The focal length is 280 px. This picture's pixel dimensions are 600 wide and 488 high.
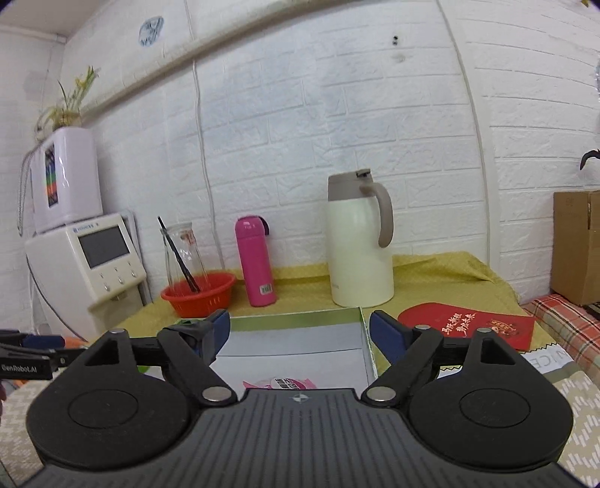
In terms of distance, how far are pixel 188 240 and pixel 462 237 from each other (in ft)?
2.058

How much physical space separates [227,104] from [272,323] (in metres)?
0.540

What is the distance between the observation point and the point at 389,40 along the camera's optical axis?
507 millimetres

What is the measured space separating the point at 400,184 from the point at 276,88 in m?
0.366

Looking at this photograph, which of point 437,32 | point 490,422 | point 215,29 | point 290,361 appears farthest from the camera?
point 215,29

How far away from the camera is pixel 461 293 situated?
486 mm

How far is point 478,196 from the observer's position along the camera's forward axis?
0.542m

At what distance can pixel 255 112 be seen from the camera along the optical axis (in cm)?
61.6

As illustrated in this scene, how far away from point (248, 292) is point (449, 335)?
1.404 ft

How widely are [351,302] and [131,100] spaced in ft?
2.836

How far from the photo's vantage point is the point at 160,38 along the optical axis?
0.614 meters

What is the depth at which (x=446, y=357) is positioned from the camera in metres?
0.082

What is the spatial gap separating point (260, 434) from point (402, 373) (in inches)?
1.57

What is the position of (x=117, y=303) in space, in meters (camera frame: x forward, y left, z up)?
(0.676, 0.536, -0.175)

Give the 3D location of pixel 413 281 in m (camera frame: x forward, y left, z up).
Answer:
(0.585, -0.249, -0.085)

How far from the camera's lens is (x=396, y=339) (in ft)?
0.340

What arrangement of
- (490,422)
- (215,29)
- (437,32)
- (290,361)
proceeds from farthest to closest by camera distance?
(215,29)
(437,32)
(290,361)
(490,422)

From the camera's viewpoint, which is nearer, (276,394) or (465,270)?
(276,394)

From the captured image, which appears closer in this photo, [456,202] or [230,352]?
[230,352]

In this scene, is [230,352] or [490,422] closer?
[490,422]

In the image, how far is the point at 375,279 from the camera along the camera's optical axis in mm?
518

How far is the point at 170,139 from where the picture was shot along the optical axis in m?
0.678

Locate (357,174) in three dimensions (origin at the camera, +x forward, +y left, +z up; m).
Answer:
(0.495, -0.102, 0.126)
